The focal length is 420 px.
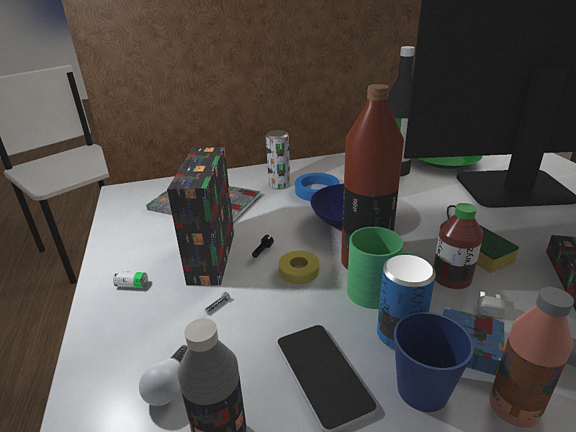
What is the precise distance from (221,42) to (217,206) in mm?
660

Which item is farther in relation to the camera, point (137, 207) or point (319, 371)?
point (137, 207)

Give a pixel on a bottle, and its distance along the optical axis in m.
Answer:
[533, 359], 0.433 m

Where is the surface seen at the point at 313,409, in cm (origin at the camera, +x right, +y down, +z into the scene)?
(3.1, 23.1, 50.2)

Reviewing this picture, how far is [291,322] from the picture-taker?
63.8 cm

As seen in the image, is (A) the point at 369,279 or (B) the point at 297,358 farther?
(A) the point at 369,279

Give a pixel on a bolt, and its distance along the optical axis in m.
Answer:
[263,245], 0.791 m

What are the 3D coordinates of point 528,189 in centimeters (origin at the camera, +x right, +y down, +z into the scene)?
(54.5, -6.0, 95.3)

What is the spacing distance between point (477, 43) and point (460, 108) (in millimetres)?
127

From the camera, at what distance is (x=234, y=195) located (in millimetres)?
974

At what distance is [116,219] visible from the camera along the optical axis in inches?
36.39

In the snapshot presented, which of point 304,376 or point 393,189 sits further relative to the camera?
point 393,189

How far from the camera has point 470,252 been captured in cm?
65.3

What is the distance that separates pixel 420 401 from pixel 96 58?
3.588 feet

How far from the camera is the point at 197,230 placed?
662mm

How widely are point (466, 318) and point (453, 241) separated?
0.394ft

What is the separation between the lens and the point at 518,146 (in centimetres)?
90.9

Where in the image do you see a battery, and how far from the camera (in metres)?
(130,279), 0.706 metres

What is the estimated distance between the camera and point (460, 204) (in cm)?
65.9

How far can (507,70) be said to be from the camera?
84.4 centimetres
